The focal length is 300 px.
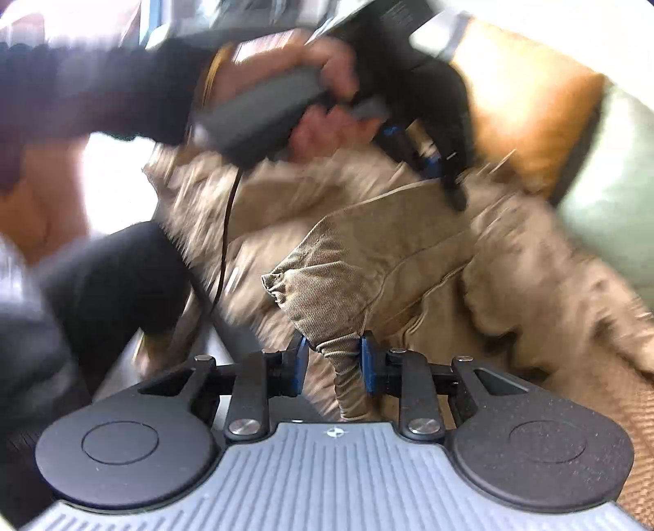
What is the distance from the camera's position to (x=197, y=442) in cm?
5.1

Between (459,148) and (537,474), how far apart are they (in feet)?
0.75

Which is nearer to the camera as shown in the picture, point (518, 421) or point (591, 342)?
point (518, 421)

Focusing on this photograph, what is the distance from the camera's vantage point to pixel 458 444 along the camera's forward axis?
5.2 centimetres

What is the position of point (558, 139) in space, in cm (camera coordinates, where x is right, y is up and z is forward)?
(53.5, 33.4, 52.5)

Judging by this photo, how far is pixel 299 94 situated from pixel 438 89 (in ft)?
0.32

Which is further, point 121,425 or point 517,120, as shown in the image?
point 517,120

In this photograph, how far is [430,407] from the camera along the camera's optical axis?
67 millimetres

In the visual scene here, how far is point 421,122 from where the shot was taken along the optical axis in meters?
0.20

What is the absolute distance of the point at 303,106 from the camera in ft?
0.51

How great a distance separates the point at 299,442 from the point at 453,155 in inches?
9.24

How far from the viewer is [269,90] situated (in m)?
0.15

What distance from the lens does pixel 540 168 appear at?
583mm

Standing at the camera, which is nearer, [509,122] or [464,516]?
[464,516]

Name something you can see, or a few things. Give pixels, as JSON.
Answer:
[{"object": "shirt", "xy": [368, 262]}]

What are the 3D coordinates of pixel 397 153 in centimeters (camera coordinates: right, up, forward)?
(6.0, 11.8, 26.6)

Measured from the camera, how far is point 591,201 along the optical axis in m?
0.50

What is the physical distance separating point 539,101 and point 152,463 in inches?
32.41
